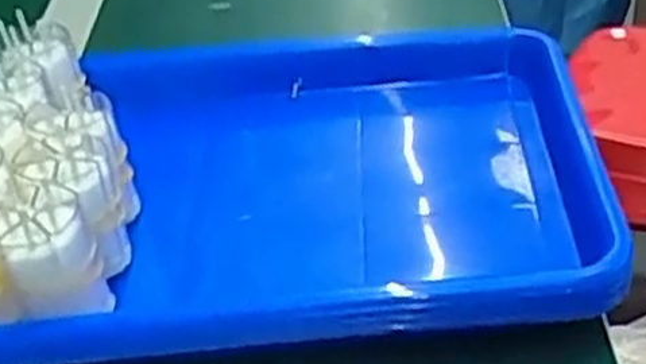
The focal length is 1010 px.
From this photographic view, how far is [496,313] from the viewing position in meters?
0.434

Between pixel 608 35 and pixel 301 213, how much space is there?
80.3 centimetres

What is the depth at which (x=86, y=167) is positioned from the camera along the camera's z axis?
1.547ft

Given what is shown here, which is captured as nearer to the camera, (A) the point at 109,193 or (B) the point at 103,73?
(A) the point at 109,193

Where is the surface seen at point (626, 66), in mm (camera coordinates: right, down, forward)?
(365, -141, 1199)

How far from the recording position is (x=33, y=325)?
0.447 m

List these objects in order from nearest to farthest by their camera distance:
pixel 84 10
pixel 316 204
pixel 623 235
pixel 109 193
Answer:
pixel 623 235 < pixel 109 193 < pixel 316 204 < pixel 84 10

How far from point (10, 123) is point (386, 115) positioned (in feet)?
0.728

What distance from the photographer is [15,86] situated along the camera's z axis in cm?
53.5

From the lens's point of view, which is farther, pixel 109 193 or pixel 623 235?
pixel 109 193

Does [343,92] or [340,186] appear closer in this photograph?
[340,186]

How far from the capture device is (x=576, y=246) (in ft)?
1.576

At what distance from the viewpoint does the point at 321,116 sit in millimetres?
617

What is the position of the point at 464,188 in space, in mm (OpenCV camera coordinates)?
(84, 3, 596)

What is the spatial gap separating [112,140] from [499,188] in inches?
8.40

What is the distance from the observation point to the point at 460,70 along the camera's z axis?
61.8 centimetres

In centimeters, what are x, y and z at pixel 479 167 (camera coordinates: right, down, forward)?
(9.3, -0.9, 59.8)

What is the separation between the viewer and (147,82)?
2.003ft

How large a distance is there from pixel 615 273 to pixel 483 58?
0.222 metres

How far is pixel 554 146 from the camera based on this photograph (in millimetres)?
542

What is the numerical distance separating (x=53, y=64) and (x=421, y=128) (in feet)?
0.682

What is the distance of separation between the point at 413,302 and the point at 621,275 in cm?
9.2

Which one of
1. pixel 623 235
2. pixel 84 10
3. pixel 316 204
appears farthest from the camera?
pixel 84 10
